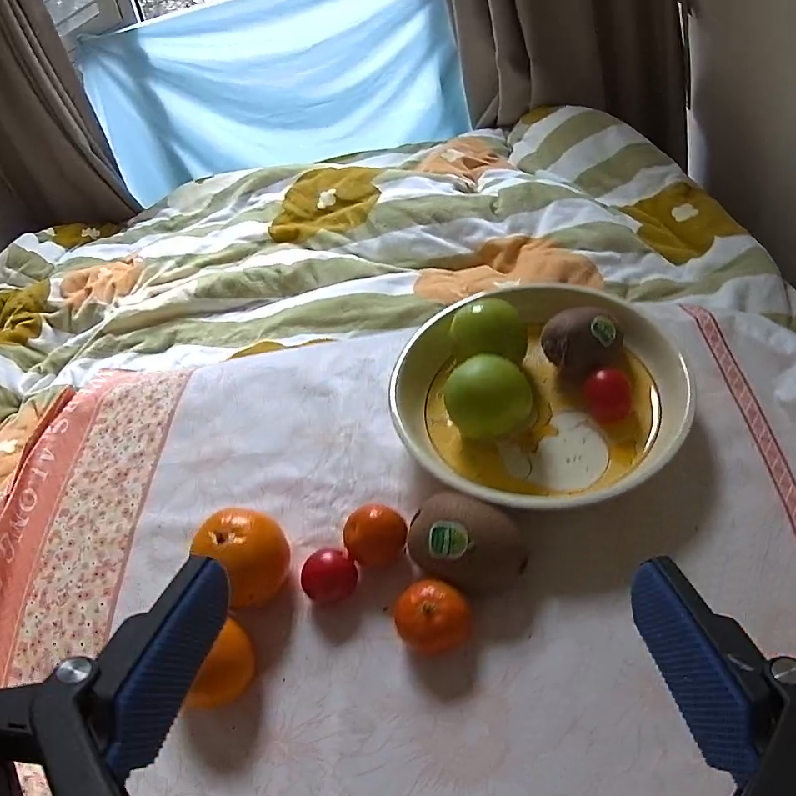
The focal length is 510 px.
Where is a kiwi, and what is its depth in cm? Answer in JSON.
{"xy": [460, 538], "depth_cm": 25.2}
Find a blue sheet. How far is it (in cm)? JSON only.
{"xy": [335, 60], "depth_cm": 120.2}
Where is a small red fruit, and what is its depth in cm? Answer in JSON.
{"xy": [331, 572], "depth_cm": 26.6}
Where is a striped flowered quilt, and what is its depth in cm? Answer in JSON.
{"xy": [261, 259], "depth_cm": 90.5}
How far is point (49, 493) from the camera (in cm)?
37.8
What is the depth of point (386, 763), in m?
0.21
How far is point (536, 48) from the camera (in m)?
0.93
